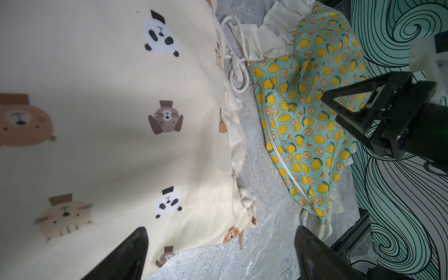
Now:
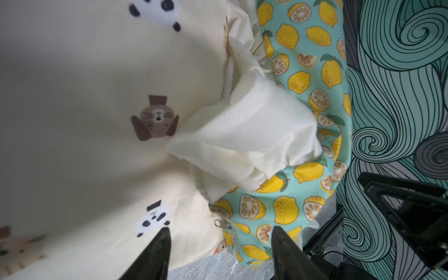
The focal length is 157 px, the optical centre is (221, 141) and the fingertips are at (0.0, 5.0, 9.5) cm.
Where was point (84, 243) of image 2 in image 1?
[117, 215]
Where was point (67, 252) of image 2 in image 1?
[105, 221]
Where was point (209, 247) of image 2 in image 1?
[218, 233]
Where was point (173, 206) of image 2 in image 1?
[183, 192]
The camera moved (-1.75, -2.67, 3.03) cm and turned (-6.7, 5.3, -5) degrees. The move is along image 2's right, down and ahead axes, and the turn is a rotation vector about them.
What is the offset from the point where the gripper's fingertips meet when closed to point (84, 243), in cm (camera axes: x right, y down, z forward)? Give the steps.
Same point in image 1: (117, 215)
Lens distortion: small
With the camera's turn undone = (117, 215) rotated by (6.7, -5.3, 5) degrees = (95, 188)
Parallax in y = 188 - 243 = -55 px
Pixels from centre = 188 - 141 = 47 px
Depth = (focal length · move down - pixels from centre · move ahead) / parallax = (157 · (-2.67) - 47 · 3.03) / (-55) = (-419.19 - 142.41) / (-55) = -561.6 / (-55) = 10.2 cm
Right of the camera ≈ -9.0 cm
Down from the camera ≈ 6.2 cm
From the fingertips = (right, down, depth) - fingertips = (-9.0, 6.2, 10.2) - (0.0, 5.0, 9.5) = (-9.0, 1.2, 0.7) cm
Between the fingers? no
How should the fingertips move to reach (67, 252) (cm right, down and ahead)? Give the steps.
Same point in image 1: (105, 221)
Lens distortion: small
With the camera's turn undone = (105, 221) rotated by (6.7, -5.3, 5) degrees = (81, 193)
Parallax in y = 193 - 252 = -59 px
Pixels from centre = 193 - 141 = 52 px
Depth = (focal length · move down - pixels from centre · move ahead) / parallax = (157 · (-2.67) - 52 · 3.03) / (-59) = (-419.19 - 157.56) / (-59) = -576.75 / (-59) = 9.8 cm
Right of the camera ≈ -9.7 cm
Down from the camera ≈ 6.5 cm
From the fingertips = (right, down, depth) - fingertips = (-9.7, 6.5, 9.8) - (0.0, 5.0, 9.5) = (-9.7, 1.5, 0.3) cm
Between the fingers? no
